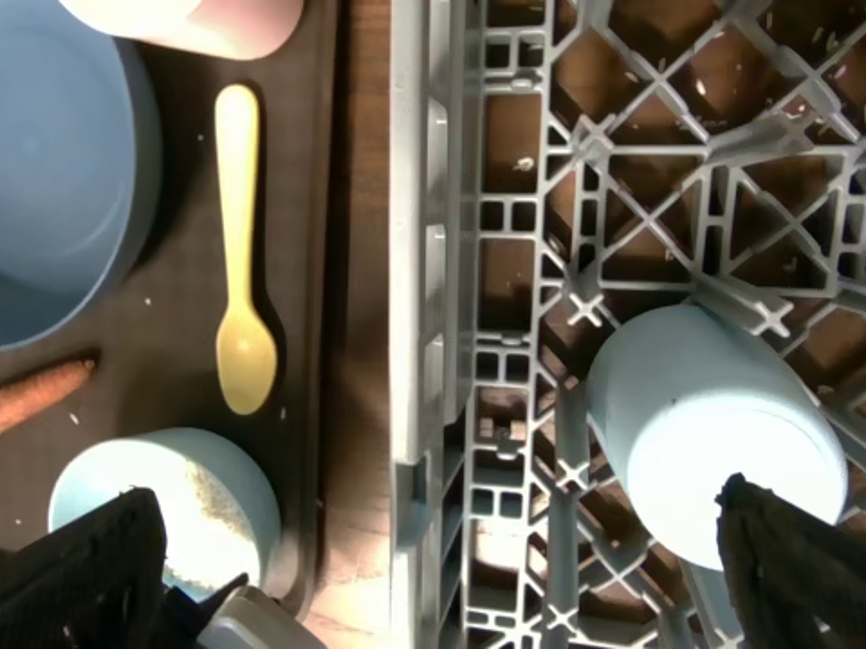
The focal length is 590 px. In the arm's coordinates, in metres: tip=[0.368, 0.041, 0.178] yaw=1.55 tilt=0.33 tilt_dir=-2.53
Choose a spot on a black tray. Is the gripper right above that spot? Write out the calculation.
Black tray: pixel (148, 323)
Spot straight below the gripper: (508, 340)
Error right in the image ≈ -0.193 m
Error up in the image ≈ -0.004 m
Image right, in the arm's axes = (cos(yaw), sin(yaw)) = (cos(1.55), sin(1.55)) = (0.021, 1.000)
Image up, in the arm's axes = (-sin(yaw), cos(yaw)) = (-1.000, 0.021)
Move = error right × image right + error up × image up = -0.193 × (0.021, 1.000) + (-0.004) × (-1.000, 0.021) = (0.000, -0.193) m
Goal = tip + move = (0.368, 0.041) + (0.000, -0.193) = (0.368, -0.152) m
Distance to move = √(0.000² + (-0.193)²) = 0.193 m
Lined up (within 0.02 m)? 0.193 ≥ 0.02, so no
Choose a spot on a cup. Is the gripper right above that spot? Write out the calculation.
Cup: pixel (706, 413)
Spot straight below the gripper: (508, 340)
Error right in the image ≈ 0.061 m
Error up in the image ≈ -0.001 m
Image right, in the arm's axes = (cos(yaw), sin(yaw)) = (cos(1.55), sin(1.55)) = (0.021, 1.000)
Image up, in the arm's axes = (-sin(yaw), cos(yaw)) = (-1.000, 0.021)
Move = error right × image right + error up × image up = 0.061 × (0.021, 1.000) + (-0.001) × (-1.000, 0.021) = (0.002, 0.061) m
Goal = tip + move = (0.368, 0.041) + (0.002, 0.061) = (0.370, 0.102) m
Distance to move = √(0.002² + 0.061²) = 0.061 m
Lined up (within 0.02 m)? 0.061 ≥ 0.02, so no
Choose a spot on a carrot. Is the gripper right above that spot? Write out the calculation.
Carrot: pixel (8, 406)
Spot straight below the gripper: (508, 340)
Error right in the image ≈ -0.271 m
Error up in the image ≈ -0.051 m
Image right, in the arm's axes = (cos(yaw), sin(yaw)) = (cos(1.55), sin(1.55)) = (0.021, 1.000)
Image up, in the arm's axes = (-sin(yaw), cos(yaw)) = (-1.000, 0.021)
Move = error right × image right + error up × image up = -0.271 × (0.021, 1.000) + (-0.051) × (-1.000, 0.021) = (0.045, -0.272) m
Goal = tip + move = (0.368, 0.041) + (0.045, -0.272) = (0.413, -0.231) m
Distance to move = √(0.045² + (-0.272)²) = 0.276 m
Lined up (within 0.02 m)? 0.276 ≥ 0.02, so no
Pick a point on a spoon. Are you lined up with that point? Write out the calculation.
Spoon: pixel (248, 354)
Spot straight below the gripper: (508, 340)
Error right in the image ≈ -0.132 m
Error up in the image ≈ -0.016 m
Image right, in the arm's axes = (cos(yaw), sin(yaw)) = (cos(1.55), sin(1.55)) = (0.021, 1.000)
Image up, in the arm's axes = (-sin(yaw), cos(yaw)) = (-1.000, 0.021)
Move = error right × image right + error up × image up = -0.132 × (0.021, 1.000) + (-0.016) × (-1.000, 0.021) = (0.013, -0.132) m
Goal = tip + move = (0.368, 0.041) + (0.013, -0.132) = (0.381, -0.091) m
Distance to move = √(0.013² + (-0.132)²) = 0.133 m
Lined up (within 0.02 m)? 0.133 ≥ 0.02, so no
